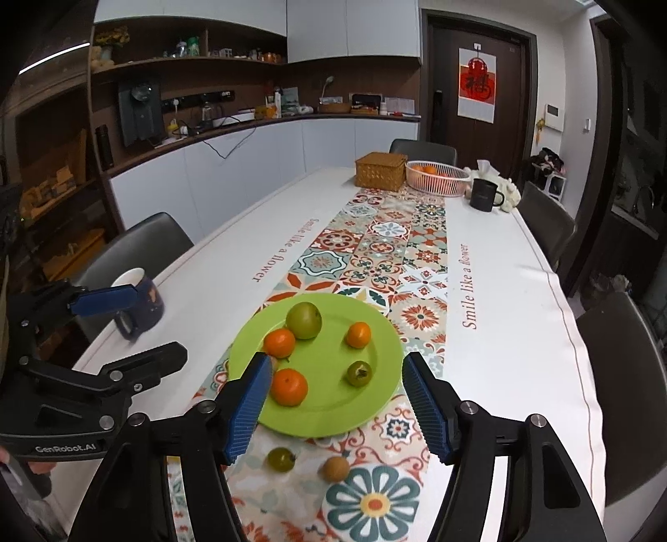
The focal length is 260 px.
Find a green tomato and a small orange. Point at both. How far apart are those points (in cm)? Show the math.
Green tomato: pixel (359, 373), depth ≈ 27.4 cm
Small orange: pixel (357, 337), depth ≈ 31.6 cm
Difference in the image plane ≈ 3.3 cm
Depth difference = 31.6 - 27.4 = 4.2 cm
Total distance = √(difference in the image plane² + depth difference²) = √(3.3² + 4.2²) = 5.3 cm
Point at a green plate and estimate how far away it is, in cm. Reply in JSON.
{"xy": [334, 407], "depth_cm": 26.1}
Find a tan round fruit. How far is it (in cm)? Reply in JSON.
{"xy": [337, 467], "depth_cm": 19.7}
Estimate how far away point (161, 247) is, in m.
0.526
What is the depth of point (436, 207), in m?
0.725
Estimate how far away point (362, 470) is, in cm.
21.1
